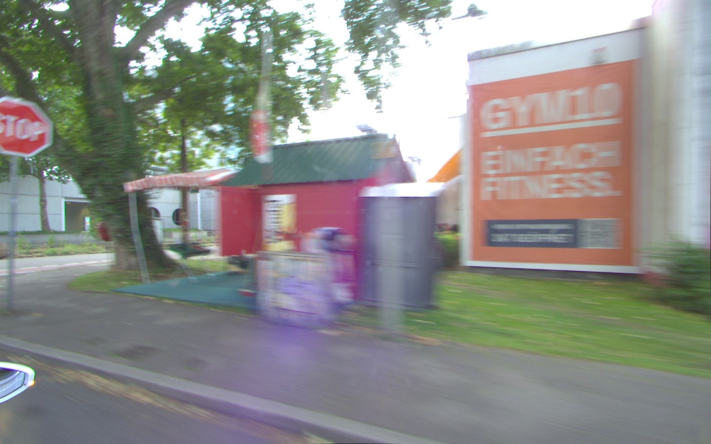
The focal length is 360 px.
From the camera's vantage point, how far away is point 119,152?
27.9ft

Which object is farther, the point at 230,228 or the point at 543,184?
the point at 543,184

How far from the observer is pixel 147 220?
9.25 metres

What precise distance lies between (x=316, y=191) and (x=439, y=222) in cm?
230

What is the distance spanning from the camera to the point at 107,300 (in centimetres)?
668

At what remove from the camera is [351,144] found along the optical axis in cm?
747

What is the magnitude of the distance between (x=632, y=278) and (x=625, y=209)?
70.2 inches

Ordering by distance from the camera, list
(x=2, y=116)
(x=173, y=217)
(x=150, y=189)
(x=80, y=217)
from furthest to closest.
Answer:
(x=173, y=217) → (x=80, y=217) → (x=150, y=189) → (x=2, y=116)

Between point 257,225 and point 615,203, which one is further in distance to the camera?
point 615,203

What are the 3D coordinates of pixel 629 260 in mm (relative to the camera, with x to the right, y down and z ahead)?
(7268, 814, 9670)

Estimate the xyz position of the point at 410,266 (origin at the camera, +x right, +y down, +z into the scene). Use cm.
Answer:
(90, 60, 595)

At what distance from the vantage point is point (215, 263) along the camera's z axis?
531 inches

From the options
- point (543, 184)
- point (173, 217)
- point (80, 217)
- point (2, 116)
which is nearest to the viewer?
point (2, 116)

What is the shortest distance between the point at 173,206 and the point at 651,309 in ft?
182

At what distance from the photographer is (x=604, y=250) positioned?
990cm

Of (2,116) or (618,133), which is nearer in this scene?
(2,116)

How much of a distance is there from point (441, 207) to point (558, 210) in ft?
18.3

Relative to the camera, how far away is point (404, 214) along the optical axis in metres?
6.07

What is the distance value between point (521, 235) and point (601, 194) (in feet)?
7.44

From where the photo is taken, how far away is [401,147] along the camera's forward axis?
745 centimetres

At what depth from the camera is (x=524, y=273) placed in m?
10.7

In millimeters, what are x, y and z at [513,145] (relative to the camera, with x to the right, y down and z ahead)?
(4674, -2379, 10783)

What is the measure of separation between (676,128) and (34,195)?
4953cm
